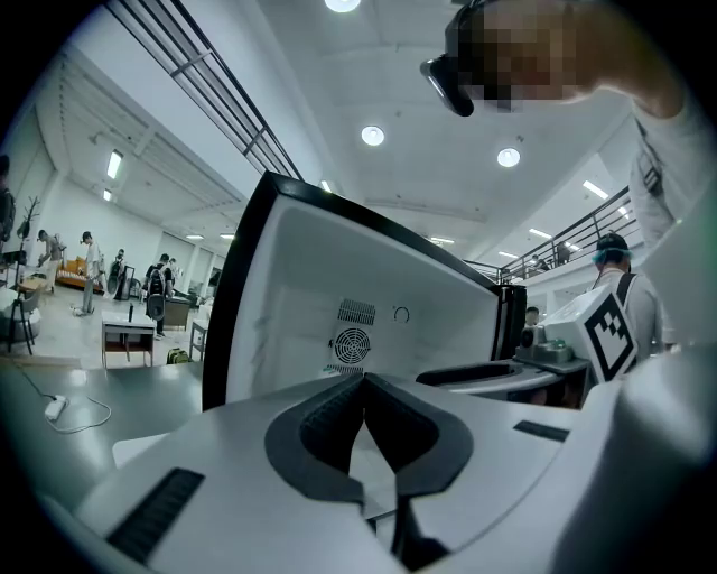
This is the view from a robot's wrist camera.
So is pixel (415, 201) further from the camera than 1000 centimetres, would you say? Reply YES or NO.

NO.

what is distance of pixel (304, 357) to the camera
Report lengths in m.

0.316 metres.

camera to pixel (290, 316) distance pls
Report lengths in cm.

30.9 centimetres.

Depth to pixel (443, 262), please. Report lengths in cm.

20.0 centimetres.

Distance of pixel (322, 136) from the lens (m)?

3.057 metres.

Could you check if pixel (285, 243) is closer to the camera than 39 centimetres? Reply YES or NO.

YES.

